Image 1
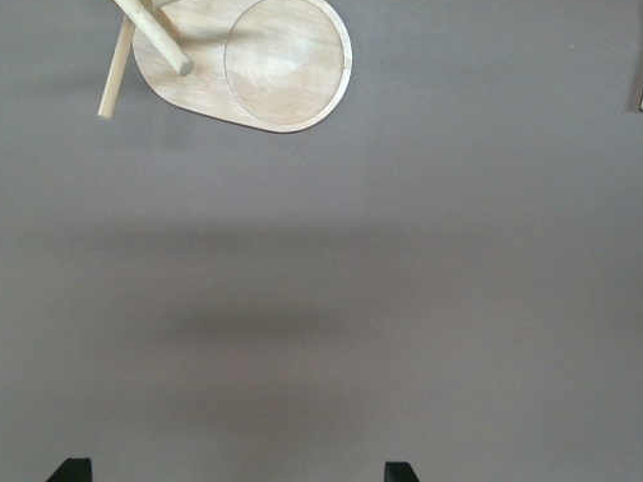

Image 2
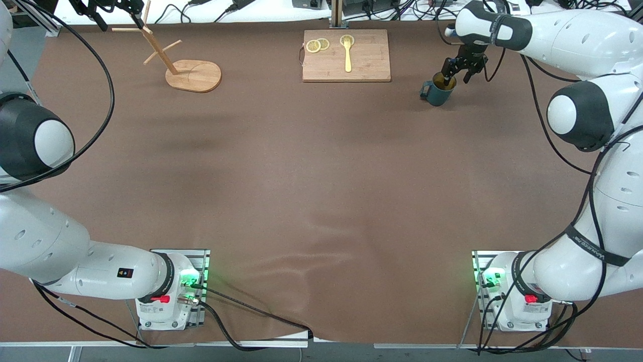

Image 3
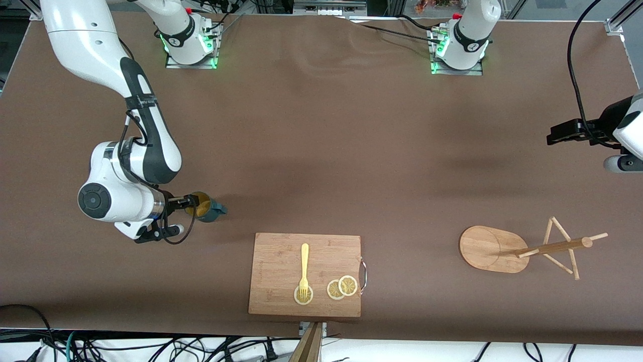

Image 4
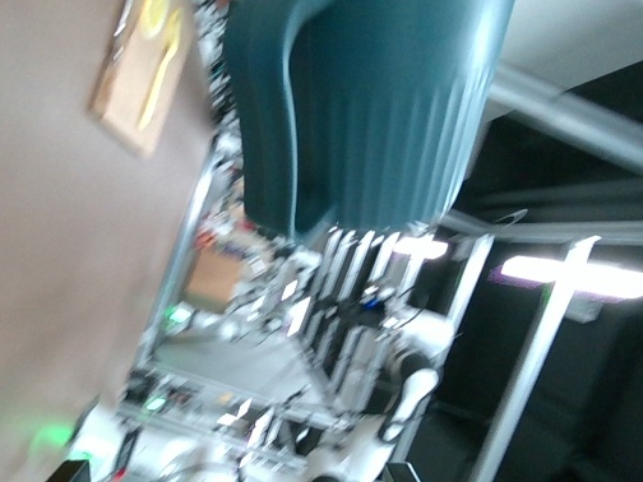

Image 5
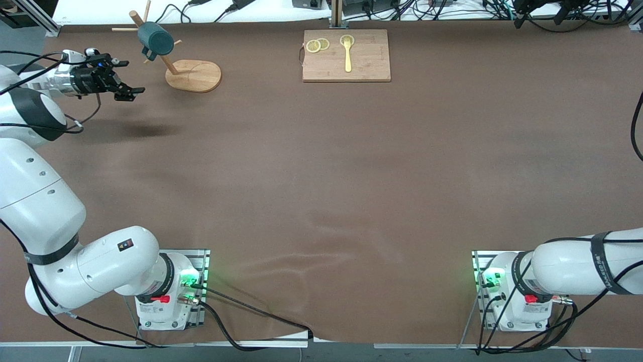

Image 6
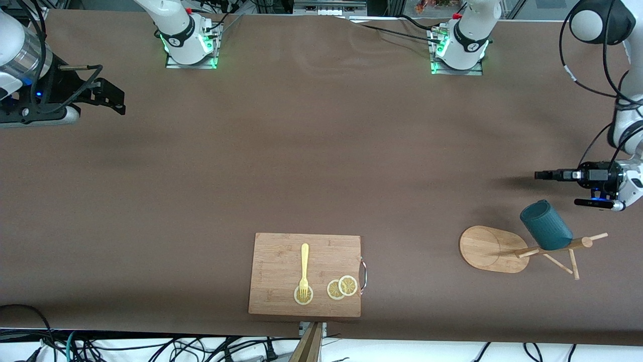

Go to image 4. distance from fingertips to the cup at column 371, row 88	13 cm
